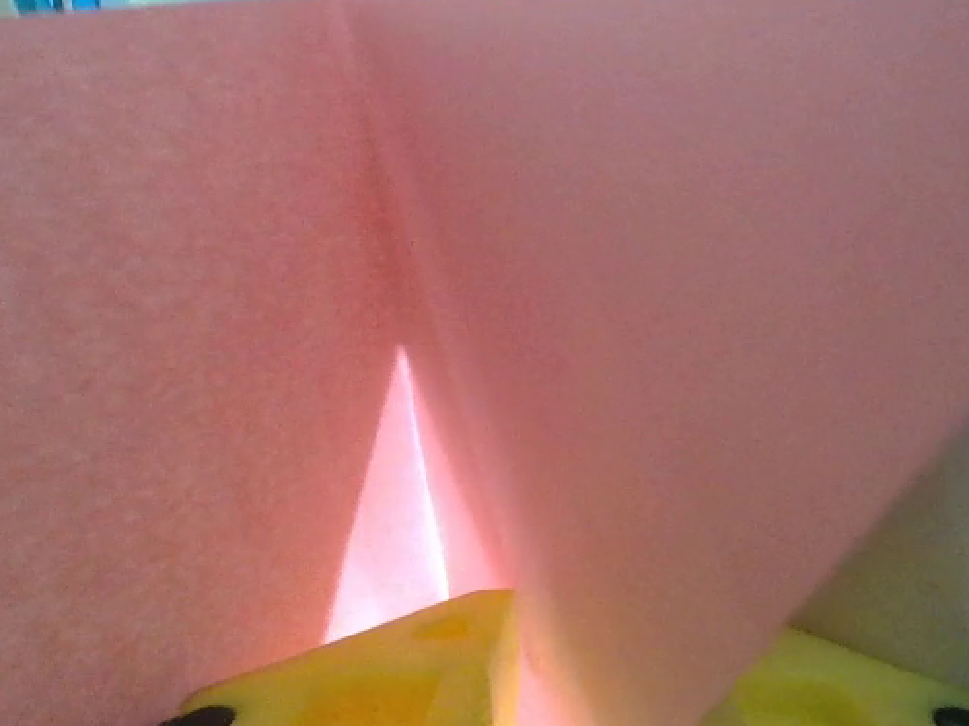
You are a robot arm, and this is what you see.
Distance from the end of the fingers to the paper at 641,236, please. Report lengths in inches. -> 1.9 inches.
